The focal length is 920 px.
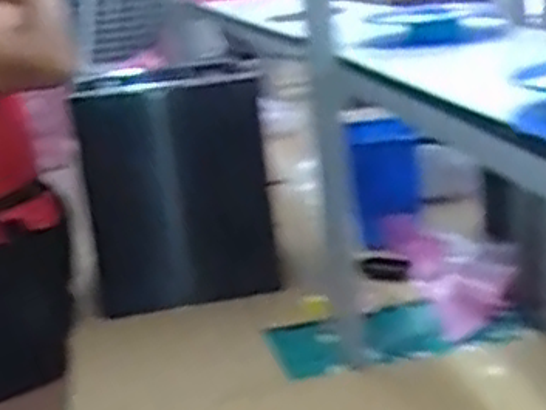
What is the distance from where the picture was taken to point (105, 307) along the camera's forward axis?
1615 mm

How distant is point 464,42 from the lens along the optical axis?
4.160 feet

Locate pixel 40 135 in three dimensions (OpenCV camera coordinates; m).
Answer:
(-0.404, -0.121, 1.632)

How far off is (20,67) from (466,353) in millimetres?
784

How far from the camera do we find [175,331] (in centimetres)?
159.7

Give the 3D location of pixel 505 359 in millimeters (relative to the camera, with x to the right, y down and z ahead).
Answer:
(335, 224, 1321)

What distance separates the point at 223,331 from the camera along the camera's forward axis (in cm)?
155.6

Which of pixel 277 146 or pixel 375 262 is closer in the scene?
pixel 375 262

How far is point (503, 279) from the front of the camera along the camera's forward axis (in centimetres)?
154.3

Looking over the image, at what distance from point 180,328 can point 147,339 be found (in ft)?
0.197

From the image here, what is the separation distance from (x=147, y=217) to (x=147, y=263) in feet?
0.262

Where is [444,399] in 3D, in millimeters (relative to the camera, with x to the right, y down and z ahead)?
(243, 276, 1297)

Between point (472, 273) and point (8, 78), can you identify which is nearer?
point (8, 78)

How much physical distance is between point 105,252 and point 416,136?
2.107 ft

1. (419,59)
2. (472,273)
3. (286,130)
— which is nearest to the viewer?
(419,59)

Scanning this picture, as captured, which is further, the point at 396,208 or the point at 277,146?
the point at 277,146

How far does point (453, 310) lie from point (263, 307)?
33.1 cm

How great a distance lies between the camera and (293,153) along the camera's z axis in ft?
7.519

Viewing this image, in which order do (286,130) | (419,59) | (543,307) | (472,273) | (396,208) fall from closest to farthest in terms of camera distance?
1. (419,59)
2. (543,307)
3. (472,273)
4. (396,208)
5. (286,130)

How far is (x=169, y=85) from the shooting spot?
1.595m

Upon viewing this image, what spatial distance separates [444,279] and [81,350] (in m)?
0.631

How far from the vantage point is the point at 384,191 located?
1.736 m

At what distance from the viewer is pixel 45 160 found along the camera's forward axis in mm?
1732
